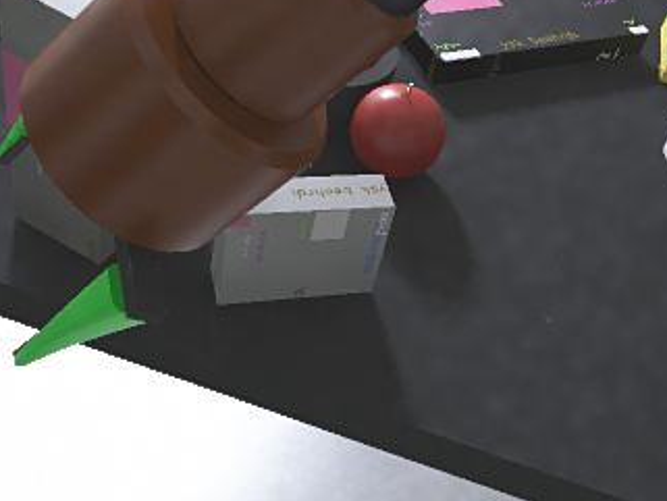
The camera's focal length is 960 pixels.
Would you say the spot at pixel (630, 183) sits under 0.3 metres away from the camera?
no
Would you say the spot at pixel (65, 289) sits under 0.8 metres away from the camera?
yes
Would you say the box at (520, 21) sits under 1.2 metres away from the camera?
yes
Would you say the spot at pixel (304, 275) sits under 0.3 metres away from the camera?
no
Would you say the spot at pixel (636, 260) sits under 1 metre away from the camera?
yes
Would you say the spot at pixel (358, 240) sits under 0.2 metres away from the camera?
no
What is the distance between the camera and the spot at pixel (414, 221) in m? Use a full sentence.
Relative to the camera, the spot at pixel (414, 221) sits at a depth of 0.628 metres.
